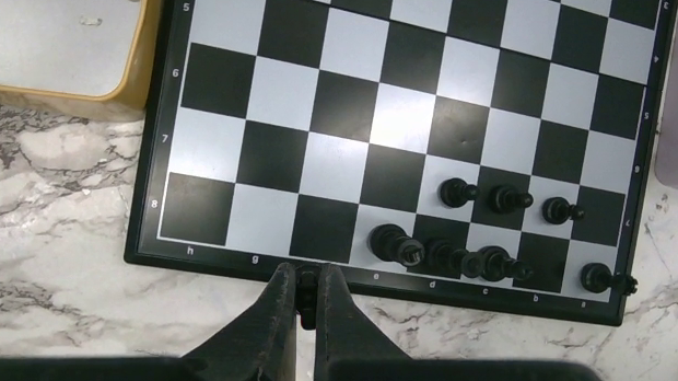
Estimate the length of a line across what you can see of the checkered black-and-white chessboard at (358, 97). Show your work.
Physical size ≈ 27.6 cm
Edge pixels: (157, 71), (651, 137)
Apparent size = sqrt((651 - 157)^2 + (137 - 71)^2) = 498 px
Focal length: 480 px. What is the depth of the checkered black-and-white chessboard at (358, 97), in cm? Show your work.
Depth = focal length * physical size / apparent size = 480 * 27.6 / 498 = 26.6 cm
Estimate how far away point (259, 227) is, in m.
0.236
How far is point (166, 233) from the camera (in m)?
0.228
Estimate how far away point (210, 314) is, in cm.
25.1
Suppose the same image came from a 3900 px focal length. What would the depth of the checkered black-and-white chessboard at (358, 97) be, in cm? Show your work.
Depth = focal length * physical size / apparent size = 3900 * 27.6 / 498 = 216.1 cm
